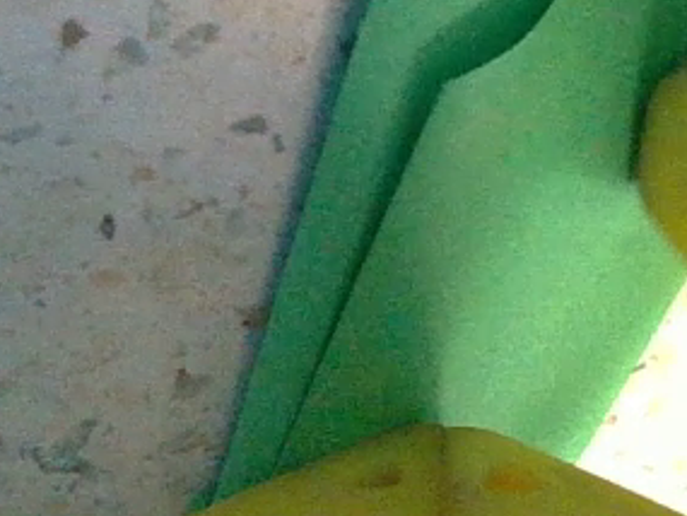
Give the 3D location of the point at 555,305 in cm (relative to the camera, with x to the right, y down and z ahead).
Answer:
(2.1, 0.5, 9.4)

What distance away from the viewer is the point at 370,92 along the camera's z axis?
0.243 ft

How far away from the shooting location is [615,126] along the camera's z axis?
8.8 centimetres

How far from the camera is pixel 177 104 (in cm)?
6.8

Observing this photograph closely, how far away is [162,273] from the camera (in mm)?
73

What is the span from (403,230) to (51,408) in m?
0.03

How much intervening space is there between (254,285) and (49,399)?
0.057ft

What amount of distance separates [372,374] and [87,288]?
27mm

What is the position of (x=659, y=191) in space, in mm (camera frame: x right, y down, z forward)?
(31, -6, 90)

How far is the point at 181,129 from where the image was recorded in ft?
0.23

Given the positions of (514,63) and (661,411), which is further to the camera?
(661,411)

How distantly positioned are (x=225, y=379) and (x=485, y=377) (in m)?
0.03

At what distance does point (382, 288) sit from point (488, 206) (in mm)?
12

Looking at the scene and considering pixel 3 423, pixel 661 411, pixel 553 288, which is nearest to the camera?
pixel 3 423

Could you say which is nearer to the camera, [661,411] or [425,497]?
[425,497]

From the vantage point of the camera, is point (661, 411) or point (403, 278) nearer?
point (403, 278)

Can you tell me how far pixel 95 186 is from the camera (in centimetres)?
6.8

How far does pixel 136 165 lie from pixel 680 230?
0.170 feet

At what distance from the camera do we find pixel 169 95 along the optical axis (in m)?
0.07

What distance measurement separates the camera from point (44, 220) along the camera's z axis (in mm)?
67

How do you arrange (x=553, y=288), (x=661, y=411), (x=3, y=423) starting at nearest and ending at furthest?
(x=3, y=423) < (x=553, y=288) < (x=661, y=411)

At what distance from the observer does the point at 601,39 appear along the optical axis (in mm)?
83

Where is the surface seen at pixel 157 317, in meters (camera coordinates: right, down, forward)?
(-0.014, 0.004, 0.075)
